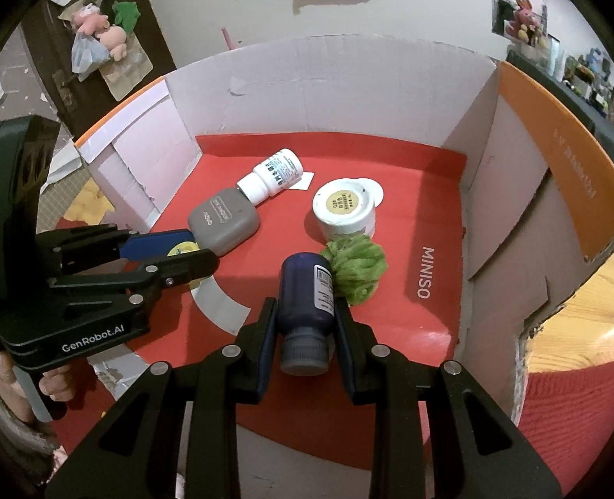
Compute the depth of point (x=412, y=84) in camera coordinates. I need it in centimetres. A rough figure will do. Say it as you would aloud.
twelve centimetres
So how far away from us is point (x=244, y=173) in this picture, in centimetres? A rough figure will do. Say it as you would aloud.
twenty-one centimetres
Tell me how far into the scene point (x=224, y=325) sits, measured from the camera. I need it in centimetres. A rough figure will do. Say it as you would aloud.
thirteen centimetres
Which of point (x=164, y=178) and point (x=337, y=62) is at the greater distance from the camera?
point (x=164, y=178)
